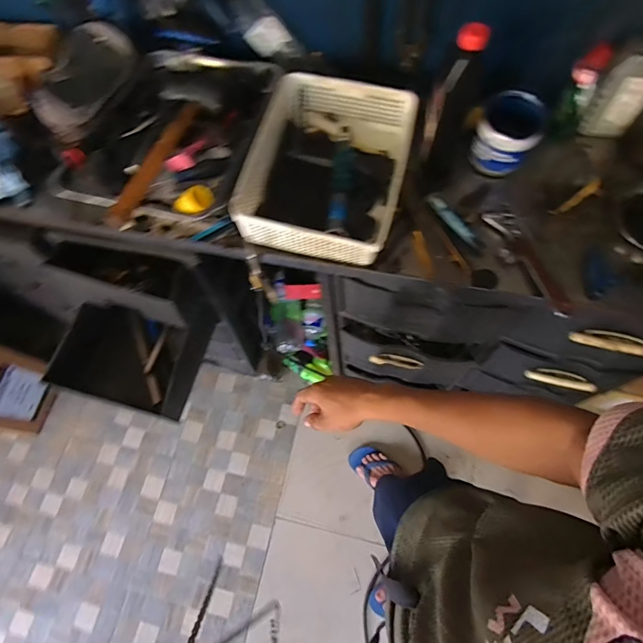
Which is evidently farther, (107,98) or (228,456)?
(228,456)

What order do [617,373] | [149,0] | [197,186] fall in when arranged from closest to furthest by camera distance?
[197,186] < [149,0] < [617,373]

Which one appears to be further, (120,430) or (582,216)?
(120,430)

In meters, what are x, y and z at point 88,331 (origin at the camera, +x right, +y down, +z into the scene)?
(-0.550, 0.024, 0.966)

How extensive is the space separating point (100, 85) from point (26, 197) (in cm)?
25.3

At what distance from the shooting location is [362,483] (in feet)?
4.293

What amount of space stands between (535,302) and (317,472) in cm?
95.6

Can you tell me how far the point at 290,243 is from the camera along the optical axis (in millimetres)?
665

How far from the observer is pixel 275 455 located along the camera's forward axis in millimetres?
1381

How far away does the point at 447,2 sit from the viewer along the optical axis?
25.73 inches

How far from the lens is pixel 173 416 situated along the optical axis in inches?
37.48

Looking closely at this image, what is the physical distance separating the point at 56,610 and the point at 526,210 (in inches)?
65.79

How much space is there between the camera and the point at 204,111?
0.703m

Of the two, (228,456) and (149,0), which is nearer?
(149,0)

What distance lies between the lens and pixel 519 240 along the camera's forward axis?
0.678 metres

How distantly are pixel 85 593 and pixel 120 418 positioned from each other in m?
0.529

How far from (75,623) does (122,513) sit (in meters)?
0.310

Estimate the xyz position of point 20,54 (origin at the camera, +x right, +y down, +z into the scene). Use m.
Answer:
(-0.601, -0.535, 0.818)

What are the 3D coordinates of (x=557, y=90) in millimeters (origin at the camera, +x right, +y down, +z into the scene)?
(413, -404, 715)

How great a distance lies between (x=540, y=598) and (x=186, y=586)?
129.4cm

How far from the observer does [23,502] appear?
1.365m

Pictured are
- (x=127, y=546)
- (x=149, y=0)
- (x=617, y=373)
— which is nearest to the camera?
(x=149, y=0)

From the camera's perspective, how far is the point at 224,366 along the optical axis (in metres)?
1.471
